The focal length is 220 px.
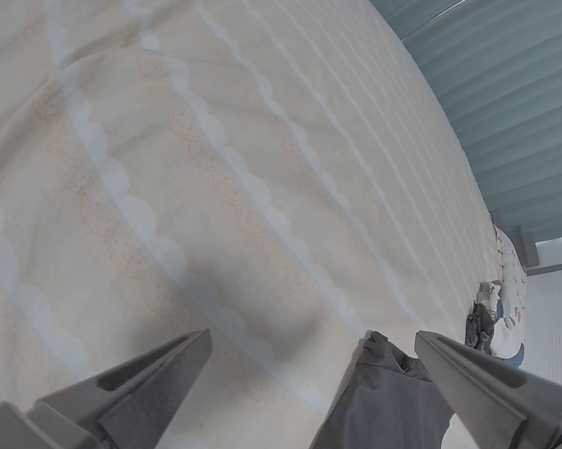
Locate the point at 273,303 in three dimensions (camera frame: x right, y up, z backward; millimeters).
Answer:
(-6, -57, -154)

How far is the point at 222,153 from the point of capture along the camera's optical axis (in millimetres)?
160

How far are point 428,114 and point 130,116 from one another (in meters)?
0.796

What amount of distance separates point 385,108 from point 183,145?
376mm

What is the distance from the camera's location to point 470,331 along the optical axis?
1.166 feet

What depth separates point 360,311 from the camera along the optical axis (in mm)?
197

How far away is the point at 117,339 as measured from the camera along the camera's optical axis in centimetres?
9.7

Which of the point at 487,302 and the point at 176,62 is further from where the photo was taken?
the point at 487,302

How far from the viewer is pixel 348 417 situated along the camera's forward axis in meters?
0.141

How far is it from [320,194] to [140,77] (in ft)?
0.585

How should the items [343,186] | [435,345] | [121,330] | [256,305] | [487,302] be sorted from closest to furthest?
[435,345] → [121,330] → [256,305] → [343,186] → [487,302]

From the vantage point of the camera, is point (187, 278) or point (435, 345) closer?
point (435, 345)

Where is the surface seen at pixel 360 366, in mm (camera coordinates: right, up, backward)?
(69, -130, -171)

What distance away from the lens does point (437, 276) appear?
31.7 centimetres

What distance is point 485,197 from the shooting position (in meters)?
1.160

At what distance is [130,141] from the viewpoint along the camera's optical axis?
0.409ft

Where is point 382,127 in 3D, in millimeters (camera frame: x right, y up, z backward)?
(162, 160, -322)

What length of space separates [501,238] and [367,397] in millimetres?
1374

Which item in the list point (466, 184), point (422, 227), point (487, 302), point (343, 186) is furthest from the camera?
point (466, 184)

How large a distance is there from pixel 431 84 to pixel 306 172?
1458mm

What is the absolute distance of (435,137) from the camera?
1.758ft

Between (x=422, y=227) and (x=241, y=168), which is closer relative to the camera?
(x=241, y=168)

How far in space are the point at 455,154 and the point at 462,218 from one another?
0.345 meters
